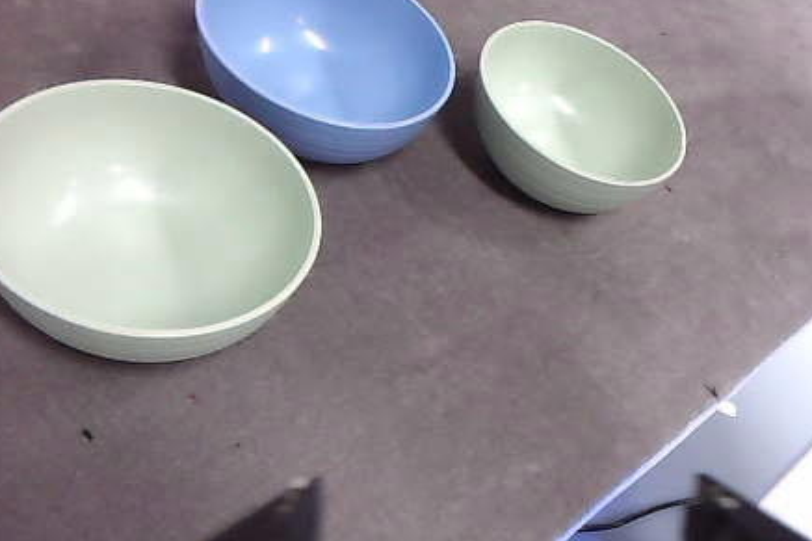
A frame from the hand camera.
The side offset from the fingertips to the blue bowl located at (324, 52) works out to 10.9 cm left.
Projected onto the approach axis, the distance from the fingertips to the blue bowl located at (324, 52) comes to 42.0 cm.
